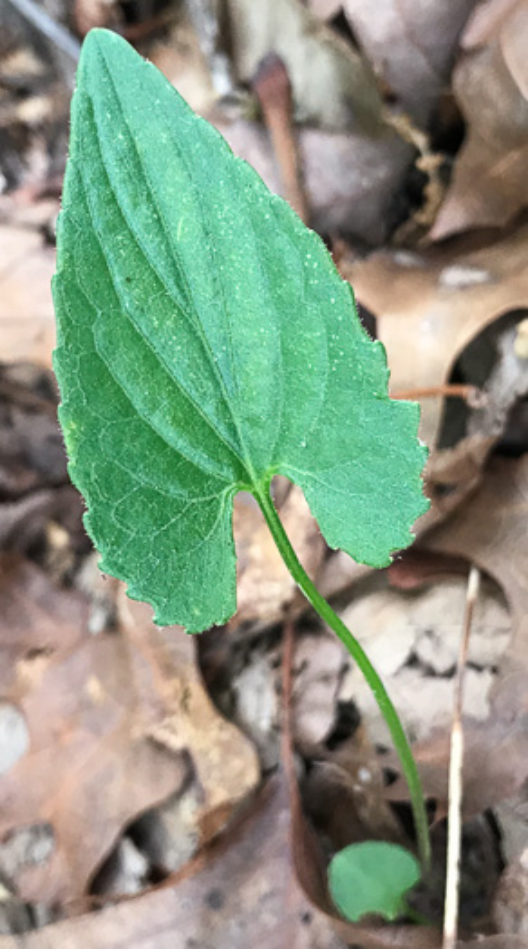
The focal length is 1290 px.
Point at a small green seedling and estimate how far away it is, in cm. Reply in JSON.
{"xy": [214, 378], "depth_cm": 13.7}
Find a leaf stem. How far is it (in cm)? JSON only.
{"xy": [364, 667], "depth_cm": 15.1}
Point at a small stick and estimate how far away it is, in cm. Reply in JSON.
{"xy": [458, 776], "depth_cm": 16.7}
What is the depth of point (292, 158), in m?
0.215
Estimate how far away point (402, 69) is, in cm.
20.4
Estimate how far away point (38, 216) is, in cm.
23.8
